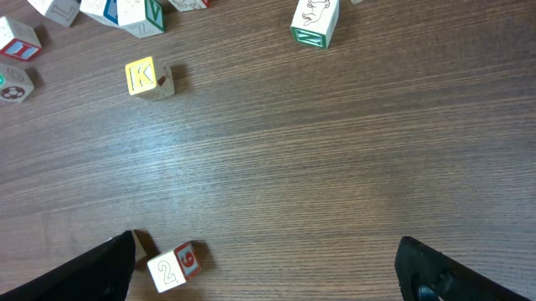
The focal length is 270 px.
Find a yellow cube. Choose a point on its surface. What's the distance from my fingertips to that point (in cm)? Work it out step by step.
Where the fingertips would meet: at (264, 249), depth ≈ 9.5 cm
Yellow cube: at (149, 79), depth ≈ 24.3 cm
Ahead = object depth - fingertip depth = 24.3 - 9.5 = 14.8 cm
Right of the fingertips ≈ -10.4 cm
Down from the fingertips ≈ -9.8 cm
Straight-line distance = sqrt(ahead^2 + right^2 + down^2) = sqrt(14.8^2 + (-10.4)^2 + (-9.8)^2) = 20.6 cm
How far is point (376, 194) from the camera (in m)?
0.223
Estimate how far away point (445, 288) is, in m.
0.070
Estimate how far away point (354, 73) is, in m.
0.230
